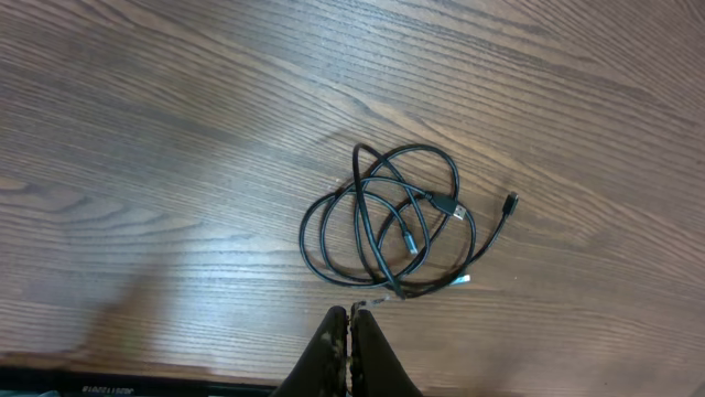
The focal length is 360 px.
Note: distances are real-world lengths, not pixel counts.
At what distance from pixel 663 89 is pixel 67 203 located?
0.616 metres

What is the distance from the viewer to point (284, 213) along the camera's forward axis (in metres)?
0.354

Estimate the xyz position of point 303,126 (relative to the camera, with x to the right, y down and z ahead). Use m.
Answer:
(-0.045, -0.065, 0.323)

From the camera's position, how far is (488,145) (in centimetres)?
37.6

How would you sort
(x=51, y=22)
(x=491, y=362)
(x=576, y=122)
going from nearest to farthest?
(x=51, y=22), (x=576, y=122), (x=491, y=362)

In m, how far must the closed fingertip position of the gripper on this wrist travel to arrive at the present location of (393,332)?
0.394

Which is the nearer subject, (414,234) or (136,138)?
(136,138)

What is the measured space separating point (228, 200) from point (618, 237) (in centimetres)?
50.7

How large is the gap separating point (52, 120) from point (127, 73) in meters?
0.069

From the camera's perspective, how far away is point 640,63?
14.90 inches

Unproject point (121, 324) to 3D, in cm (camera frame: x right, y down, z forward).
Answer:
(-23.8, 12.9, 36.3)

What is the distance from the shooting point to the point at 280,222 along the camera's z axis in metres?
0.357

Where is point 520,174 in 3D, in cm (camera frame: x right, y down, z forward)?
(18.8, -2.7, 40.2)

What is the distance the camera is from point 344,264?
39.6 cm

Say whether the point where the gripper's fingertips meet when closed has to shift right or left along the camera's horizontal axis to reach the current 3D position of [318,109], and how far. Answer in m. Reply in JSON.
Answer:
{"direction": "left", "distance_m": 0.030}

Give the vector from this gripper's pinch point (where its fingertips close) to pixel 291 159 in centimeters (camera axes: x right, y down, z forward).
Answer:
(-5.7, -7.0, 23.8)

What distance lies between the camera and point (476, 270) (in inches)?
17.70

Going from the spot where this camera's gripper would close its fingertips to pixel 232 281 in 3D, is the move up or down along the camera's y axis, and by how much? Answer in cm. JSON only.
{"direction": "down", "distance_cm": 5.2}

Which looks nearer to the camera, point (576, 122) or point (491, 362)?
point (576, 122)

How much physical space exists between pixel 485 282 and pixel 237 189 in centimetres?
32.8

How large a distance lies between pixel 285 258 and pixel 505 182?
0.840 feet

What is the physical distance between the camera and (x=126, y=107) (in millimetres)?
283

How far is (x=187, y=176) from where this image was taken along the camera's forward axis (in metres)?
0.317

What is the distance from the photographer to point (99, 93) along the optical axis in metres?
0.275

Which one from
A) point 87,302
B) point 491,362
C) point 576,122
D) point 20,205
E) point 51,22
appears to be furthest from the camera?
point 491,362

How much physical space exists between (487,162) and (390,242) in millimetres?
135
